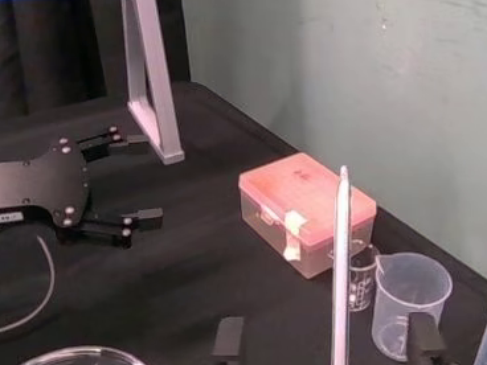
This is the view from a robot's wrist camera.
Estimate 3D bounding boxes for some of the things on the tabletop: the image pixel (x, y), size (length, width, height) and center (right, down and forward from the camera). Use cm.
clear plastic beaker: [408, 283]; [5.6, 5.5, 6.8]; [12.7, 10.0, 39.9] cm

